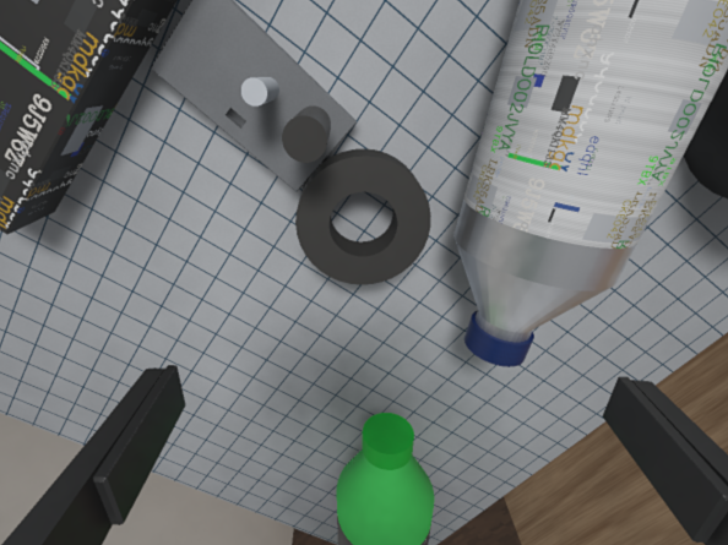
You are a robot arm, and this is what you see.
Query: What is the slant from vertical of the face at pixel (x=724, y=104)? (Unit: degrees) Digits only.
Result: 0
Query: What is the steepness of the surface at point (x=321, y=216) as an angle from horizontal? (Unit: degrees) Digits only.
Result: 0
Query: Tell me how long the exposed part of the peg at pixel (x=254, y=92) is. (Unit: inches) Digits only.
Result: 1.2
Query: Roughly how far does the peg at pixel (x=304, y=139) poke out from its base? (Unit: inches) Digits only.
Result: 1.7
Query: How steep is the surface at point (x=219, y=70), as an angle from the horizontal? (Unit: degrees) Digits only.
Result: 0
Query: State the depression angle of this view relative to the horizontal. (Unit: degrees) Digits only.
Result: 63
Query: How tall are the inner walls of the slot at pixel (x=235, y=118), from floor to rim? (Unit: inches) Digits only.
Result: 0.2
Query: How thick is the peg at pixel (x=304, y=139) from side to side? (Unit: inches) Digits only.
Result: 0.6
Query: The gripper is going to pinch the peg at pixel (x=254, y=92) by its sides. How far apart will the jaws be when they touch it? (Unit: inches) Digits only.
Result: 0.4
